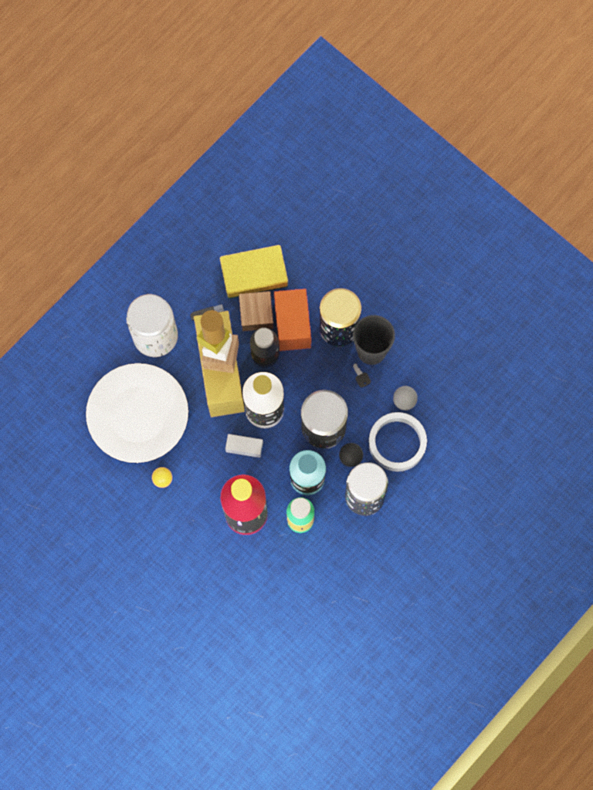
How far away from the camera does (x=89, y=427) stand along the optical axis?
2708mm

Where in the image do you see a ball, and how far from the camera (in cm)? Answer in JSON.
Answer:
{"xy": [405, 397], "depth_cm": 269.4}

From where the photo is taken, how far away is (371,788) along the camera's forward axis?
101.61 inches

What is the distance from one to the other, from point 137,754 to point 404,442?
66.3 centimetres

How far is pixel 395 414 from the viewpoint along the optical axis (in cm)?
270.3

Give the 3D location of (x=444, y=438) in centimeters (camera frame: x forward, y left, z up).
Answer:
(271.7, -24.5, -7.2)

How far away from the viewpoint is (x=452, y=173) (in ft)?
9.289

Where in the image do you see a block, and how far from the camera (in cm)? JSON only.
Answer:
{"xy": [244, 446], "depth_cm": 269.2}

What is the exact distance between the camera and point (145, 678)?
2624 mm

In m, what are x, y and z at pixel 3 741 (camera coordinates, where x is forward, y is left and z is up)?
(2.601, 0.464, -0.550)

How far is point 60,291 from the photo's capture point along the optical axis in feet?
11.429

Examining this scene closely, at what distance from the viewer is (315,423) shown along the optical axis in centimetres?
261.2

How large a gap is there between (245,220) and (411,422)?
45.5 centimetres

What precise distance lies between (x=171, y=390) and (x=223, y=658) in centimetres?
44.9

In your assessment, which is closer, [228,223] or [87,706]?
[87,706]

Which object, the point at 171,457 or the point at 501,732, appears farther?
the point at 171,457

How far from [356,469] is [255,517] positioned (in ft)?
0.571

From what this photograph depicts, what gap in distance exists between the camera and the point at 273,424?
2.716m

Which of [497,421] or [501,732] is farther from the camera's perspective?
[497,421]
